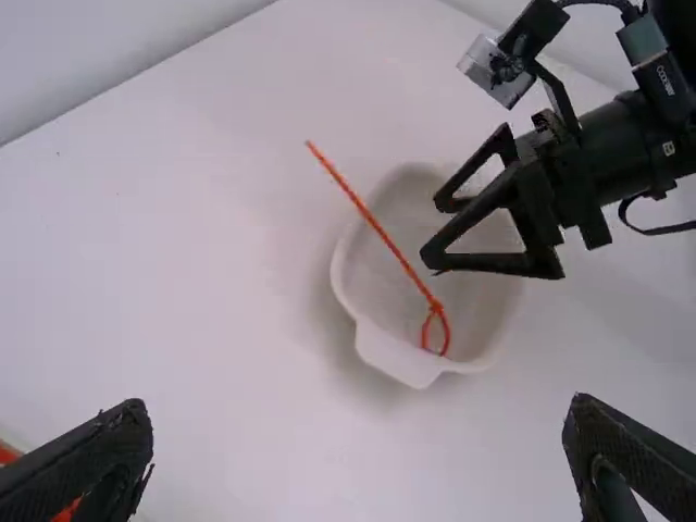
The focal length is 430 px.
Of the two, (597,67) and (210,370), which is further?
(597,67)

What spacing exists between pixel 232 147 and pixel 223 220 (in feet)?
0.300

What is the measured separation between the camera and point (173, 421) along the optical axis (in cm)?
25.5

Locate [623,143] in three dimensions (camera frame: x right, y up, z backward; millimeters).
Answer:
(143, 66, -226)

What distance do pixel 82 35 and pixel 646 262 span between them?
0.616 meters

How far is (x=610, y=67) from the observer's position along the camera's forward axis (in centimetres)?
73.2

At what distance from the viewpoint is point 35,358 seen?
253mm

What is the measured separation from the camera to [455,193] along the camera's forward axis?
0.333 meters

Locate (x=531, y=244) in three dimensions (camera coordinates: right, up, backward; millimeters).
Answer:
(93, 11, -227)

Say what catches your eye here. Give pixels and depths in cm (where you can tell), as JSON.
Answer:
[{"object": "white dish", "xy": [381, 350], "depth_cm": 27.5}, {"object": "red cable tie", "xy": [383, 238]}]

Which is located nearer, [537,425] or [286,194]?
[537,425]

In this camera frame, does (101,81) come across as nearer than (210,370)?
No

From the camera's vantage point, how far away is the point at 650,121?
0.719ft

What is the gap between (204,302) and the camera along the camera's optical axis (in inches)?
11.99

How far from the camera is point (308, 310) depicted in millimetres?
324

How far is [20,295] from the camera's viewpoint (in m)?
0.272

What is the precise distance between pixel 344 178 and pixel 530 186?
0.236 metres

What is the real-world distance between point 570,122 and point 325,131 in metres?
0.277
